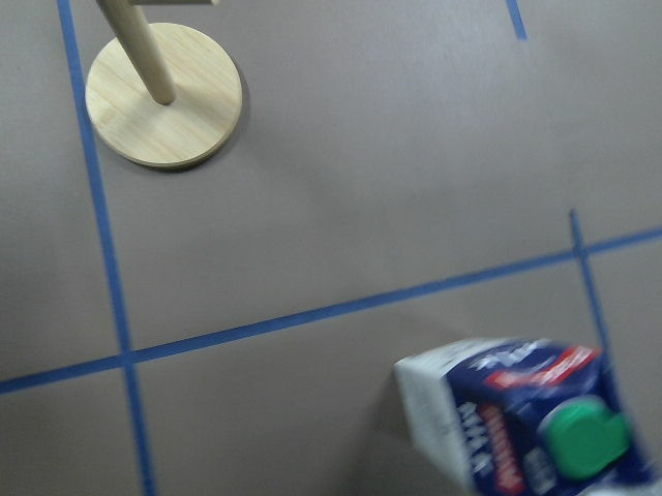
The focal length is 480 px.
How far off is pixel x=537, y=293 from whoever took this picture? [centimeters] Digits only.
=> 43.1
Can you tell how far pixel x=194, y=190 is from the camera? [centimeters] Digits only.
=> 40.6
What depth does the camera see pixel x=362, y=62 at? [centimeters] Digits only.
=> 43.8
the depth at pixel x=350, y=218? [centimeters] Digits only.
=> 41.9
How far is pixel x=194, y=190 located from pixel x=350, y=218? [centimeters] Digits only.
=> 13.4
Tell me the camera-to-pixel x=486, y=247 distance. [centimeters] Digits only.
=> 43.0
